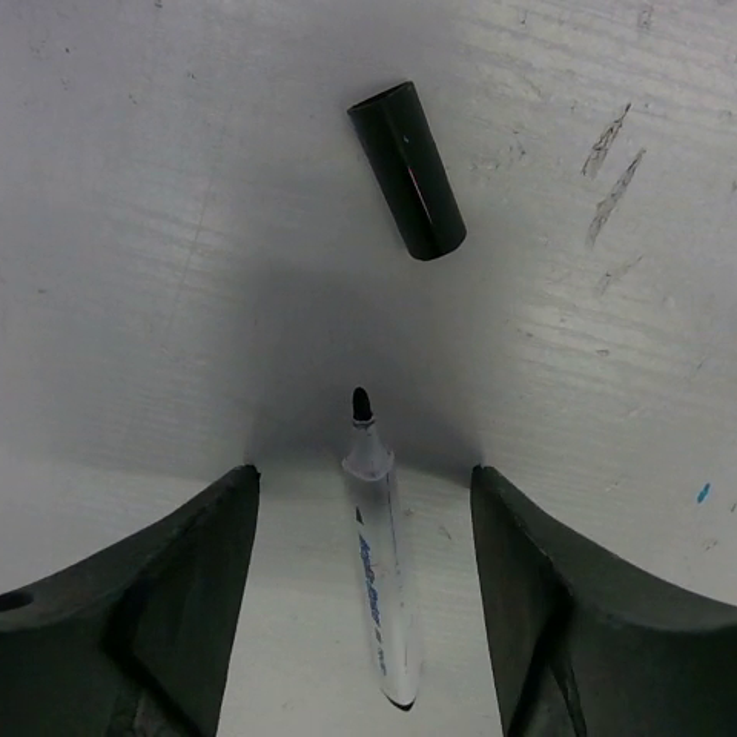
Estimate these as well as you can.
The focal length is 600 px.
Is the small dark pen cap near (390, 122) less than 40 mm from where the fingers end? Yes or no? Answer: No.
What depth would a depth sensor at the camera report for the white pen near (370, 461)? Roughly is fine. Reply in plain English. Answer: It's roughly 149 mm from the lens.
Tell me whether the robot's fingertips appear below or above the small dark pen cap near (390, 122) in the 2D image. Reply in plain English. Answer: The robot's fingertips appear below the small dark pen cap near (390, 122) in the 2D image.
